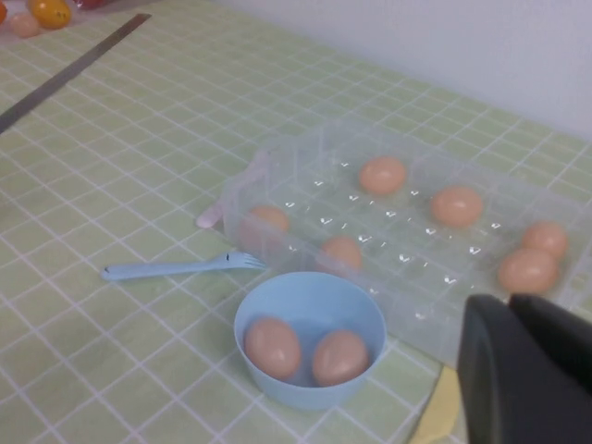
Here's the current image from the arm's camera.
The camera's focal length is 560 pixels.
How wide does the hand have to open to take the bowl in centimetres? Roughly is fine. 12cm.
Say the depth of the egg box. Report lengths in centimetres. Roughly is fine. 56cm.
